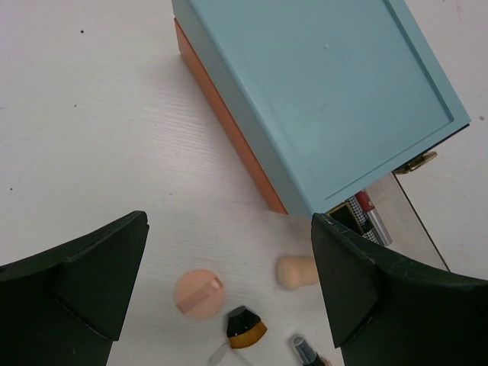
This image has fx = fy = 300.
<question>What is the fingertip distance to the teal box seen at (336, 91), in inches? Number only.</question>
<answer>6.0</answer>
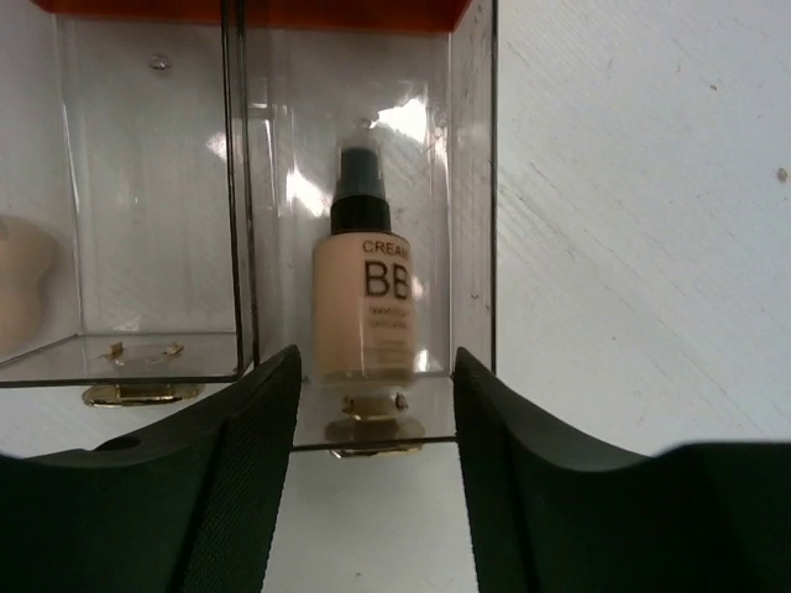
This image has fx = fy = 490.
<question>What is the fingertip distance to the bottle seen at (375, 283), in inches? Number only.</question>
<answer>1.0</answer>
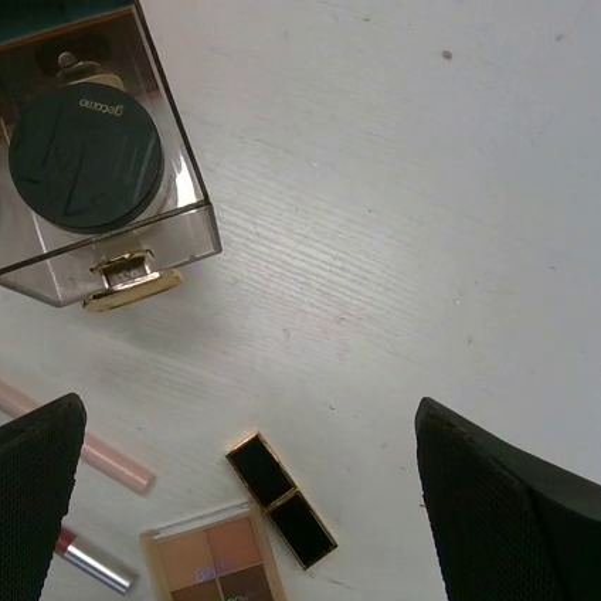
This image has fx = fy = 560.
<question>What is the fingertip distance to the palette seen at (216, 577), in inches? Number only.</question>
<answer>7.5</answer>
